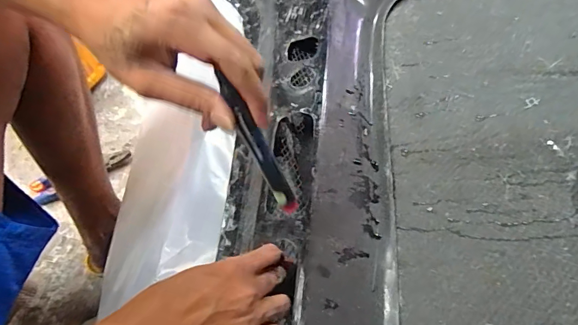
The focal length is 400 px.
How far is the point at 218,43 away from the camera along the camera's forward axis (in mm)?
252

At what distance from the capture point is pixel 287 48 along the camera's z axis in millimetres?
534

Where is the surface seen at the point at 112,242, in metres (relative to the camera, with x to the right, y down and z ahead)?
(-0.268, 0.124, 0.631)

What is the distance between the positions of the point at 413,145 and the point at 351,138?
74 millimetres

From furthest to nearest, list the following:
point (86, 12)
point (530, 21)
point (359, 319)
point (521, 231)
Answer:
1. point (530, 21)
2. point (521, 231)
3. point (359, 319)
4. point (86, 12)

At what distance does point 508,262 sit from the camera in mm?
374

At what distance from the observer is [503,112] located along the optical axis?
1.444ft

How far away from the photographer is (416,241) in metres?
0.400

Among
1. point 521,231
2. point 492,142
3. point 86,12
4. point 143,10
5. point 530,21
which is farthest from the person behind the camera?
point 530,21

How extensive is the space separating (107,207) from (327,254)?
1.333 feet

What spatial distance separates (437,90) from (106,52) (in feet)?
1.215

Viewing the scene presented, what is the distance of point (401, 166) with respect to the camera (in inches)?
17.63

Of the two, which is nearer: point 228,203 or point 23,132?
point 228,203

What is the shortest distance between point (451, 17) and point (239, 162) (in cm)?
35.5

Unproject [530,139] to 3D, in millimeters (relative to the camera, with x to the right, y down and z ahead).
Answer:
(268, -25, 417)

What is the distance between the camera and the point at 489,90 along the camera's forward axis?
1.520 ft

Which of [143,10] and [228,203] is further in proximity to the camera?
[228,203]

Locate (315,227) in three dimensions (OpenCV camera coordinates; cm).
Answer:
(2.6, 6.2, 37.6)

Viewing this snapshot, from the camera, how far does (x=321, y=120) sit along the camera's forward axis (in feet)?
1.455

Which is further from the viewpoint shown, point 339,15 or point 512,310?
point 339,15

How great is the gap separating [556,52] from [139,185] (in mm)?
602

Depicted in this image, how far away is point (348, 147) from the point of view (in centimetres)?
43.6

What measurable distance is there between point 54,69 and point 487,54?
0.518 meters
